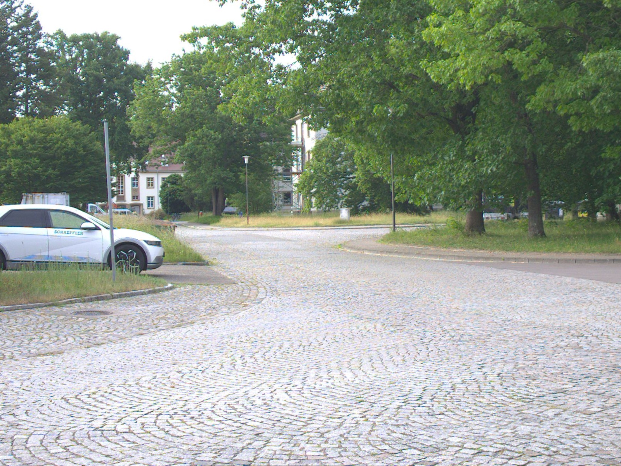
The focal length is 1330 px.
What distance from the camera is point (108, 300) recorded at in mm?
22219

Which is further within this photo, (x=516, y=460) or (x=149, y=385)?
(x=149, y=385)

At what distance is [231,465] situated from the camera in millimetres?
7833

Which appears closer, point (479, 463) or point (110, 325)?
point (479, 463)

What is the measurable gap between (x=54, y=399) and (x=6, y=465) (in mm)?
2753

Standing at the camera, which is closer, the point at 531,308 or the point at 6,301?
the point at 531,308

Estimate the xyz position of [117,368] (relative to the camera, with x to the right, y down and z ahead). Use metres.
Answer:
(-1.87, 1.30, 12.82)

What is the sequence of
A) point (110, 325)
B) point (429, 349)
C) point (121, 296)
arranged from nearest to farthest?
1. point (429, 349)
2. point (110, 325)
3. point (121, 296)

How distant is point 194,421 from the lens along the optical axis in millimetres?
9278

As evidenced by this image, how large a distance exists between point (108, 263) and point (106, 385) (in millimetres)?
17455

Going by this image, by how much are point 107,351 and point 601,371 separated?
5.98m

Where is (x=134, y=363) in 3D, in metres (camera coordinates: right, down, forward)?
(-1.77, 1.30, 13.30)

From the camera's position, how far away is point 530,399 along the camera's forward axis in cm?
1024

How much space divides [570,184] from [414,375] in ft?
120

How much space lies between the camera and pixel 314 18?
135 feet

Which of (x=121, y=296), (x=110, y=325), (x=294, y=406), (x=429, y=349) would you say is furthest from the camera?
(x=121, y=296)

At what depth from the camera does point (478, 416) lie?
9.57 metres

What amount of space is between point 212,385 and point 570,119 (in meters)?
33.9

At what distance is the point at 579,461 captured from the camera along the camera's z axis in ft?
26.4

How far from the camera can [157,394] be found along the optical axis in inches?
424

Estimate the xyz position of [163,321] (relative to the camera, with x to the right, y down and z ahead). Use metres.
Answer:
(-2.15, 1.29, 19.44)

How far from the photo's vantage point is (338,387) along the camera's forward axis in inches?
430

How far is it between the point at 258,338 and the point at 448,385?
4.81m
